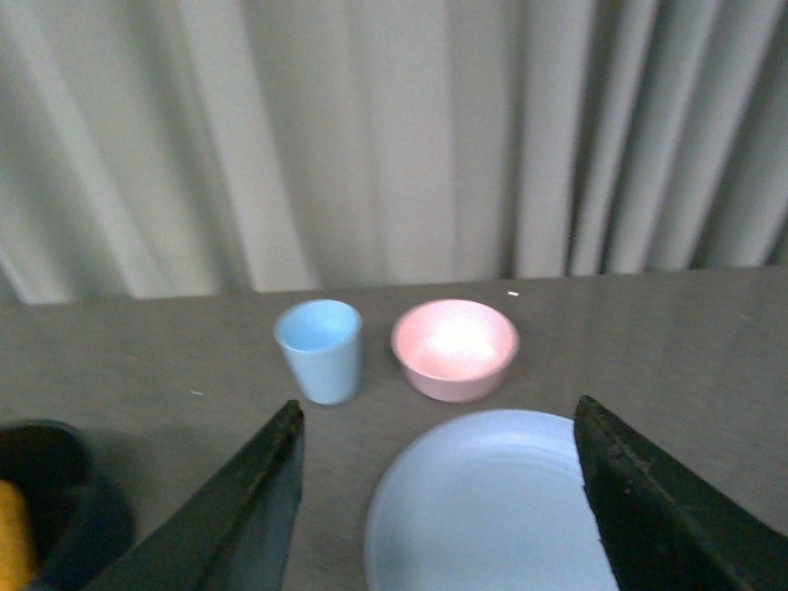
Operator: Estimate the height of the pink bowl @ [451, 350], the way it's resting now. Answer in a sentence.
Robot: It stands 44mm high.
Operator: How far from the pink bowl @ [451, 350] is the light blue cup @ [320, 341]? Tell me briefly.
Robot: Approximately 143mm.
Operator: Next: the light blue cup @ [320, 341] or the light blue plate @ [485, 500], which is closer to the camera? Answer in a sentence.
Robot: That's the light blue plate.
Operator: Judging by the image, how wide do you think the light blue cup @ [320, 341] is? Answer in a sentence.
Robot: It measures about 73mm.
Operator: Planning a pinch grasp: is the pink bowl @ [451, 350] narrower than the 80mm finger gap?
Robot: Nope
